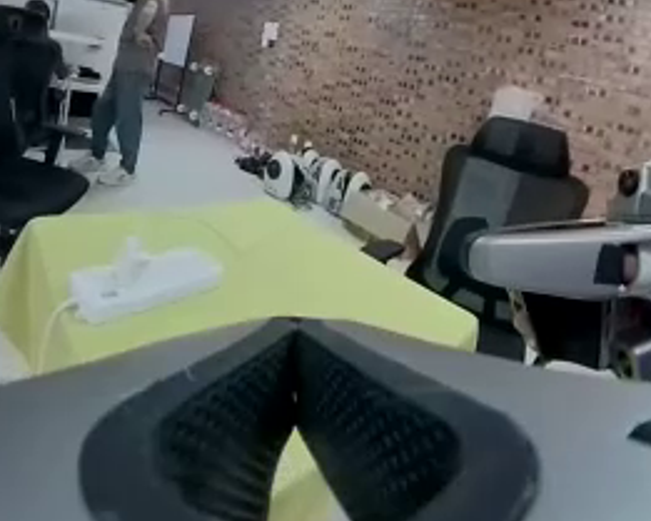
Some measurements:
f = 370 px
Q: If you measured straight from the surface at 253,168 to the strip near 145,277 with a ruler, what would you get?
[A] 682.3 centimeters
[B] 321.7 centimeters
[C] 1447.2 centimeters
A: B
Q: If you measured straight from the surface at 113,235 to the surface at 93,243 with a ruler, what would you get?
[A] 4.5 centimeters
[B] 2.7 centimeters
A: A
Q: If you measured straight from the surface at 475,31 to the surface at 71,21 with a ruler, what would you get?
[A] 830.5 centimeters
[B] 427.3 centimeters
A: B
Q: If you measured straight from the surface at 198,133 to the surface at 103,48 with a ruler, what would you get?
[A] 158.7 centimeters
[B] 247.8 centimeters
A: A
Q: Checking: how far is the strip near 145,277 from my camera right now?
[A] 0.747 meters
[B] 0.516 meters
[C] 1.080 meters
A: B
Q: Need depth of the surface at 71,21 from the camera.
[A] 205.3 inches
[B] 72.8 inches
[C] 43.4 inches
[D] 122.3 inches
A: D
